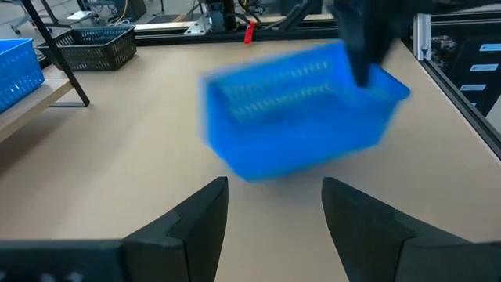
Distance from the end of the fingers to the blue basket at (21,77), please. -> 42.7 centimeters
